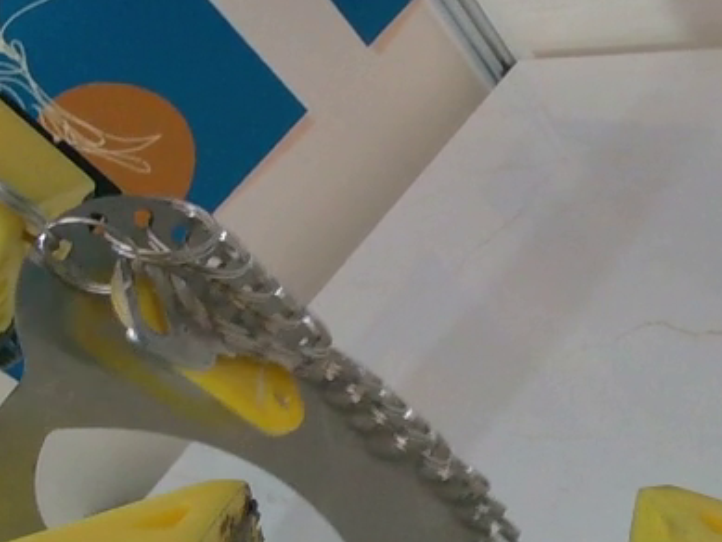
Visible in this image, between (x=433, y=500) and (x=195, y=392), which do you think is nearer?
(x=195, y=392)

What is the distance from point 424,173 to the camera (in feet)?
2.797

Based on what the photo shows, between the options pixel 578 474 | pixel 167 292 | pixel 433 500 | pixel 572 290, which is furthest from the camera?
pixel 572 290

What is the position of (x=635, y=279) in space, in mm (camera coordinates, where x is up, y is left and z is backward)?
(-6, -205, -526)

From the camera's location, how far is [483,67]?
3.068ft

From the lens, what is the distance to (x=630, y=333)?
0.497m

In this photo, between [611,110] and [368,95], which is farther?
[368,95]

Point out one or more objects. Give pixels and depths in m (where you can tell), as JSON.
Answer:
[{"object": "yellow-headed key", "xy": [234, 379], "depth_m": 0.151}, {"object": "silvery chain", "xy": [383, 424]}]

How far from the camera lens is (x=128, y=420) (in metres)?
0.147

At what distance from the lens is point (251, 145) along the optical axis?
82.1cm

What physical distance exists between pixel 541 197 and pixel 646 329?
0.707 ft

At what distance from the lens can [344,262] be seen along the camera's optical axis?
83.1 cm

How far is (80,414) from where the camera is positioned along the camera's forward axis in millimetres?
144

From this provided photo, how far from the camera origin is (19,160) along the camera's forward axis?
0.482ft

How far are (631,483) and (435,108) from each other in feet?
1.999

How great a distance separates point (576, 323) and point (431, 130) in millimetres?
455

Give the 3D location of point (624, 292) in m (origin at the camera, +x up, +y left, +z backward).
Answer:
(-0.016, -0.195, -0.525)

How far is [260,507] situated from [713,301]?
40.4cm
